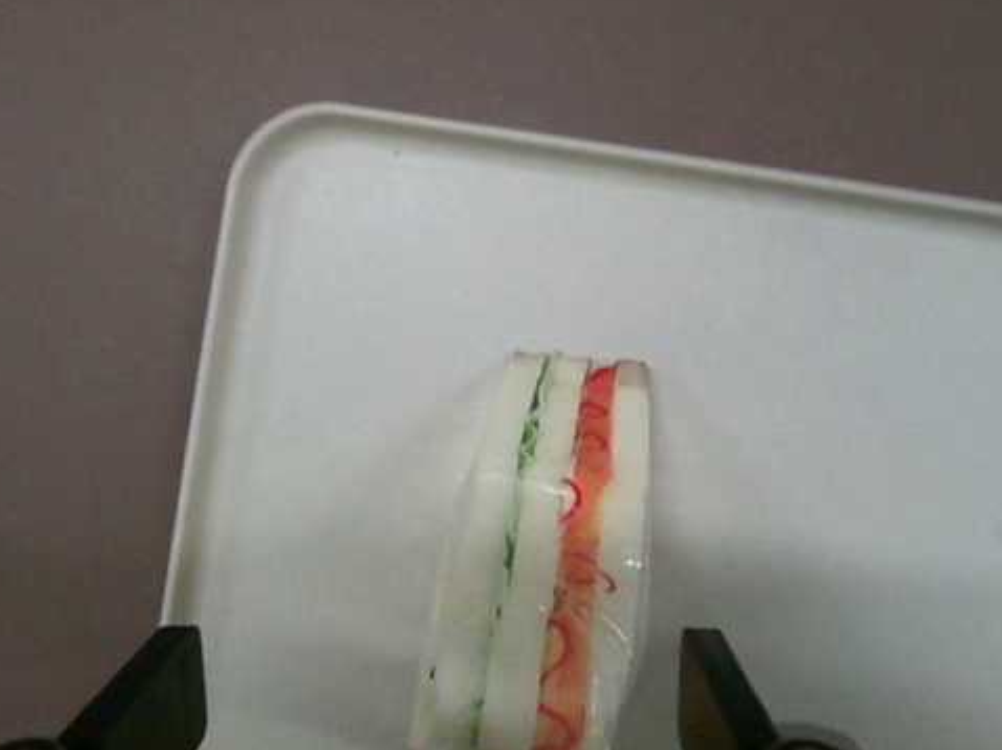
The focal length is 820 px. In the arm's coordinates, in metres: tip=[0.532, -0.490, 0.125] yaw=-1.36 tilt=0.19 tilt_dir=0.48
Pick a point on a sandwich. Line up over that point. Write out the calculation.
Sandwich: pixel (541, 600)
Going straight down, the gripper lands at: (469, 588)
Offset right in the image ≈ 0.019 m
Offset up in the image ≈ -0.003 m
Image right, in the arm's axes = (cos(yaw), sin(yaw)) = (cos(-1.36), sin(-1.36)) = (0.209, -0.978)
Image up, in the arm's axes = (-sin(yaw), cos(yaw)) = (0.978, 0.209)
Move = offset right × image right + offset up × image up = 0.019 × (0.209, -0.978) + (-0.003) × (0.978, 0.209) = (0.001, -0.019) m
New position = tip + move = (0.532, -0.490) + (0.001, -0.019) = (0.533, -0.509) m
Length of the move = √(0.001² + (-0.019)²) = 0.019 m
Lined up before the move (within 0.02 m)? 0.019 < 0.02, so yes
